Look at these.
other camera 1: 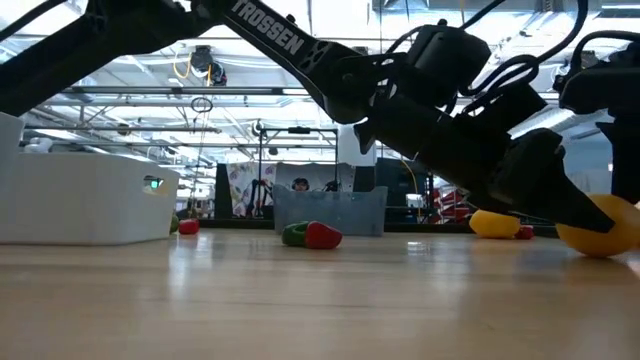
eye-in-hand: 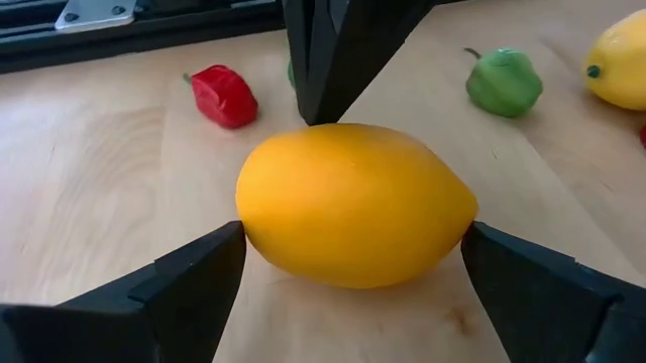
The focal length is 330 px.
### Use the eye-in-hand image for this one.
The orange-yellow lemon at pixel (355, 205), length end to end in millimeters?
It's 70 millimeters long.

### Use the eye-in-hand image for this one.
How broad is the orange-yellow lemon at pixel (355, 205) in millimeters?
It's about 48 millimeters across.

